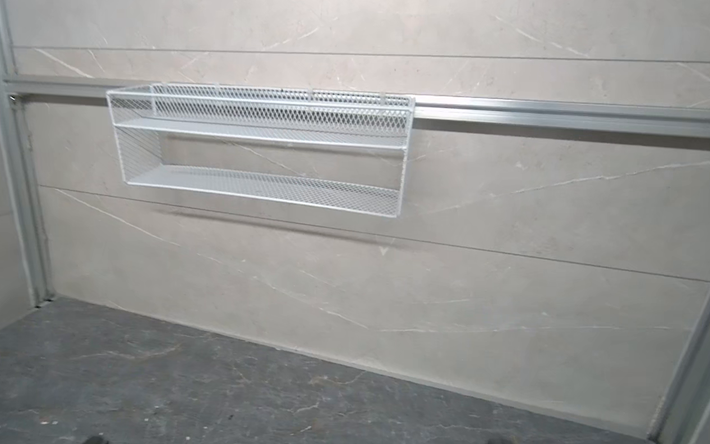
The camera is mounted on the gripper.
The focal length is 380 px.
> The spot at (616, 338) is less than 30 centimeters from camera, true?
No.
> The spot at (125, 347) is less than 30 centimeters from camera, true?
No.
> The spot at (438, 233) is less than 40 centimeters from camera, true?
No.
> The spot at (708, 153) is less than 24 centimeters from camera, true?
No.
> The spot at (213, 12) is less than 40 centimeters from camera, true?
No.
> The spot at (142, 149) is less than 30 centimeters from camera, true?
No.
